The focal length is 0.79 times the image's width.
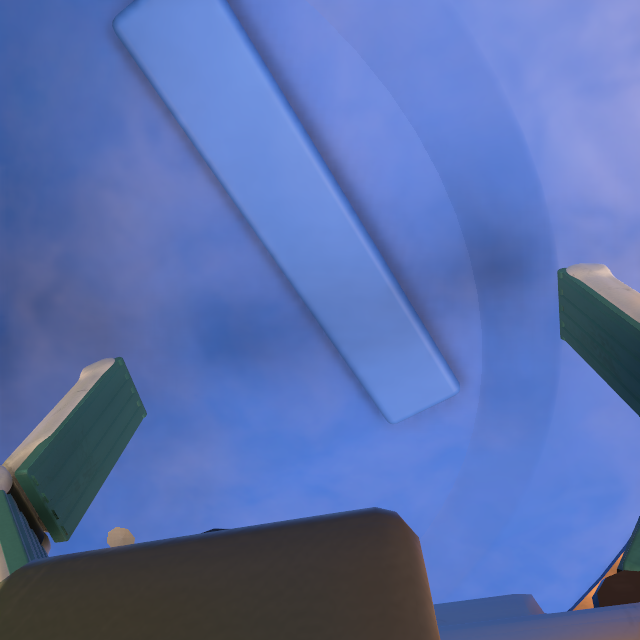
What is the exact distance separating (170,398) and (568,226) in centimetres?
17.2

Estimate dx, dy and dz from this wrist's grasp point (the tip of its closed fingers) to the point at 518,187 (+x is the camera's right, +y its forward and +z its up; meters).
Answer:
(0.062, 0.002, 0.054)

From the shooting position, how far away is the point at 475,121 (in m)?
0.17

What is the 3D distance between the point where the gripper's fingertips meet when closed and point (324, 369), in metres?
0.05

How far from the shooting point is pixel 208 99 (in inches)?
6.52

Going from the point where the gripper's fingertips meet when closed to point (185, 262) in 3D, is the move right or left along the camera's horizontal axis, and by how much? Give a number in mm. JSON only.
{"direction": "left", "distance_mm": 57}

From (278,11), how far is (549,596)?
281 mm

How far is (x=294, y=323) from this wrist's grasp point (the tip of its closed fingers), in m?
0.04

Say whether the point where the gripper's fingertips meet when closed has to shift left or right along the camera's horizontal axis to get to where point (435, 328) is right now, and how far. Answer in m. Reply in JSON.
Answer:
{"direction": "right", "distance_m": 0.041}

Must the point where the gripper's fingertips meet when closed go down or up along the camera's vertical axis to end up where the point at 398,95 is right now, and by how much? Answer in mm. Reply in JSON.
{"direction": "up", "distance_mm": 83}

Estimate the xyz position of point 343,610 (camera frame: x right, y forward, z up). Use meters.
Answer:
(0.001, 0.029, -0.016)

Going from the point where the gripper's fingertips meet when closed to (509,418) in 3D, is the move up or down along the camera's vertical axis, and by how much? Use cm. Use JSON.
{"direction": "down", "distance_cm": 3.3}

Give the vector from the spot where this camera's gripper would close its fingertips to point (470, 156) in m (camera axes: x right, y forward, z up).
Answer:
(0.045, 0.001, 0.064)

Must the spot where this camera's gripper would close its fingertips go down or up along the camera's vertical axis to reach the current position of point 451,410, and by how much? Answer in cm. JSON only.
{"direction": "down", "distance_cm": 3.1}

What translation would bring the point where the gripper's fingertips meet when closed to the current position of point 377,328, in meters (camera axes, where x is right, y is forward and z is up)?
(0.017, 0.026, 0.005)

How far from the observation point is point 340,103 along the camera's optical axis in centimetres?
17.2

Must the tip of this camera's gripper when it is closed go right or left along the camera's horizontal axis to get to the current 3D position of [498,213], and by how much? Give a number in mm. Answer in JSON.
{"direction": "right", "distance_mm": 57}

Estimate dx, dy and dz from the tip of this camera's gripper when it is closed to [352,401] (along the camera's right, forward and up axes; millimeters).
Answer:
(9, 50, -27)

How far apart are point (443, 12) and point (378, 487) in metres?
0.19

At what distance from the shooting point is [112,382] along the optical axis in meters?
0.17
